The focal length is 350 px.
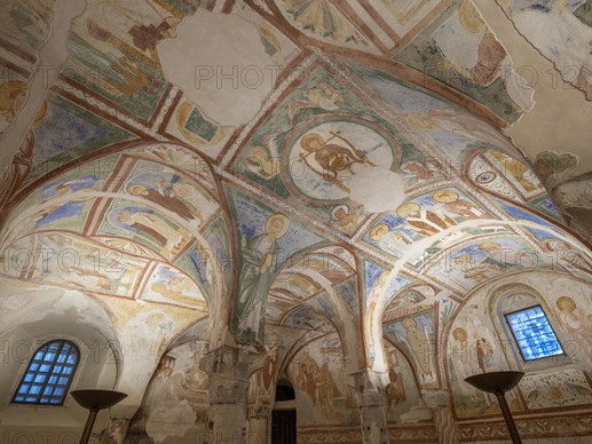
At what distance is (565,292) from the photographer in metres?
9.89

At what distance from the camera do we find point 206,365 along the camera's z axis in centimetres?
652

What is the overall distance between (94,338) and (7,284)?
3459 millimetres

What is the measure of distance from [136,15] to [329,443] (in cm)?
1371

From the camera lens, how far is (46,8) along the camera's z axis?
14.0ft

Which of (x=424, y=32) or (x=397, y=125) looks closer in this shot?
(x=424, y=32)

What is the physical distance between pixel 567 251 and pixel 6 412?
15611 mm

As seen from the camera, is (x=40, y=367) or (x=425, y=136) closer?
(x=425, y=136)

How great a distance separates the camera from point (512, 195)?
6627 millimetres

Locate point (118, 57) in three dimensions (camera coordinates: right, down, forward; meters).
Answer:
(-2.43, -2.25, 4.98)

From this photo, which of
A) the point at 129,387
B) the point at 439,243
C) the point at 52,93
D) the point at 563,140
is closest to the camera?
the point at 563,140

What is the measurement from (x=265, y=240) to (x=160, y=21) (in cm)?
447

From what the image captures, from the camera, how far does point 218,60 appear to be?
16.9 feet

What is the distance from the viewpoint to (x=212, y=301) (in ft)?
25.8

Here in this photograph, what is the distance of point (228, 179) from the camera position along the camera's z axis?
691cm

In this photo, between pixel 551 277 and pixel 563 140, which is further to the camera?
pixel 551 277

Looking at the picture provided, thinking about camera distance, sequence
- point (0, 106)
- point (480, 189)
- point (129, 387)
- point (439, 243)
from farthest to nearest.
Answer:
1. point (129, 387)
2. point (439, 243)
3. point (480, 189)
4. point (0, 106)

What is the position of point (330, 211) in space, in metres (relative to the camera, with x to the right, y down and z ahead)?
(0.77, -0.24, 7.86)

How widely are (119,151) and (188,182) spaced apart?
139 cm

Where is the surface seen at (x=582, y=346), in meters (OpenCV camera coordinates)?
(7.82, 3.40, 9.37)

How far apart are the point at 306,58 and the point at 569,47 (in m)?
3.12

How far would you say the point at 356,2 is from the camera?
4.31 metres

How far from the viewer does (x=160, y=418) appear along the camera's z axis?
12.1 meters
